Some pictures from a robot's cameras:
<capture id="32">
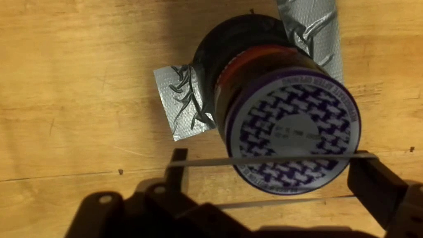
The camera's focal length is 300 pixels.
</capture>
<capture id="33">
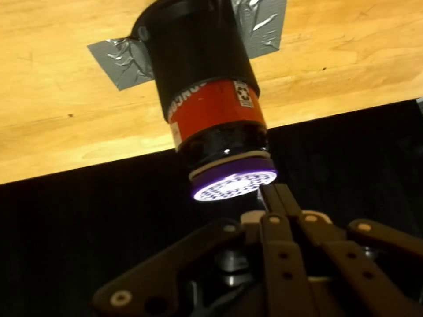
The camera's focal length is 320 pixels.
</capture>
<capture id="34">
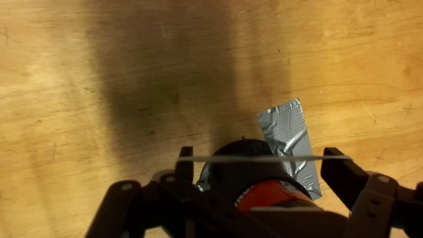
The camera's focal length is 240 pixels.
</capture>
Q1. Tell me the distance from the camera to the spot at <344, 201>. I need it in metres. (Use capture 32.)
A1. 0.336 meters.

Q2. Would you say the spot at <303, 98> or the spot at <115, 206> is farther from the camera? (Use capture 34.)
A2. The spot at <303, 98>.

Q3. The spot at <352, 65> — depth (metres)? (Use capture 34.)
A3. 0.260 meters.

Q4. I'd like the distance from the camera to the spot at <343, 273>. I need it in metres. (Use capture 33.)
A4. 0.090 meters.

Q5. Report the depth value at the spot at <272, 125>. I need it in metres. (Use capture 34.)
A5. 0.261 meters.

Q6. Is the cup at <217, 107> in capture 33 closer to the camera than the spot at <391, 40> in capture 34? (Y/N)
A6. Y.

